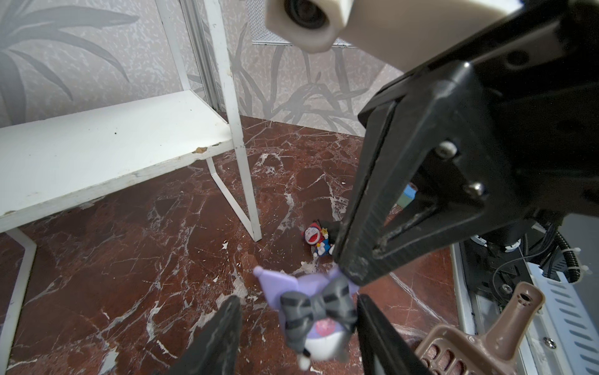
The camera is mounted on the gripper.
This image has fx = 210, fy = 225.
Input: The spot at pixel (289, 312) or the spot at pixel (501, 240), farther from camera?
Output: spot at pixel (501, 240)
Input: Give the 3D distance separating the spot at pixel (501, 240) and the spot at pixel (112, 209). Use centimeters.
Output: 62.0
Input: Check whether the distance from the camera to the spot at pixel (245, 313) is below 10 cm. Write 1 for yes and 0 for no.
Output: 0
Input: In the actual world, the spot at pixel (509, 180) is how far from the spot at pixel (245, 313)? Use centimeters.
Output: 26.2
